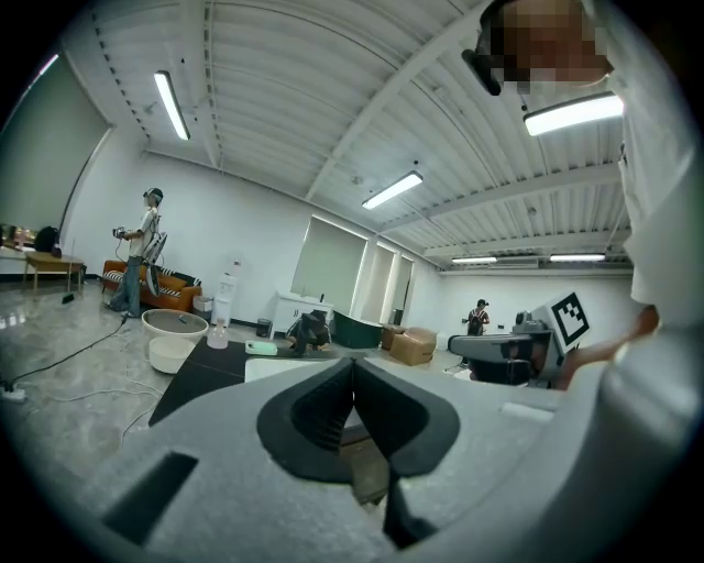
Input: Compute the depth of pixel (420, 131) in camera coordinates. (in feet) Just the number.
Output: 4.5
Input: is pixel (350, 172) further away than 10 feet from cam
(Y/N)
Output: N
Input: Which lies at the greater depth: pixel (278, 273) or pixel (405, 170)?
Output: pixel (278, 273)
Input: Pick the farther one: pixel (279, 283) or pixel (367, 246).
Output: pixel (367, 246)
